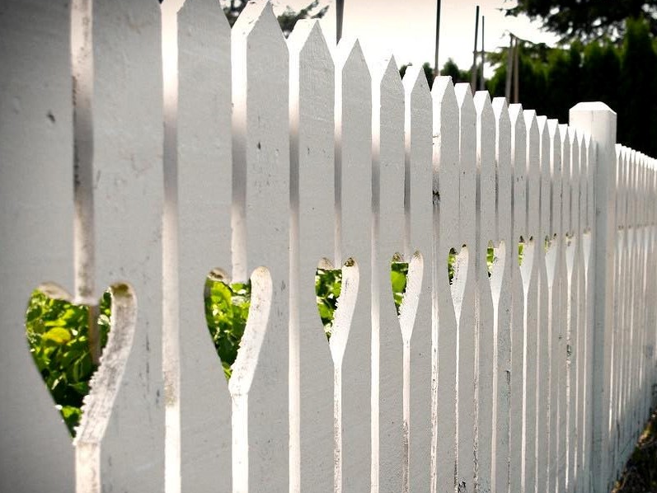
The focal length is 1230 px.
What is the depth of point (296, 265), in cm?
160.7
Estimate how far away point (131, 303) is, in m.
1.408
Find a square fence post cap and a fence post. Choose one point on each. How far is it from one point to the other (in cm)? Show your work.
Square fence post cap: at (592, 107), depth ≈ 297.5 cm
Fence post: at (603, 290), depth ≈ 296.1 cm
Gap across the image ≈ 44.2 cm
Depth gap = 297.5 - 296.1 = 1.4 cm
Straight-line distance = √(gap across the image² + depth gap²) = √(44.2² + 1.4²) = 44.2 cm
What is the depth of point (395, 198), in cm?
181.1
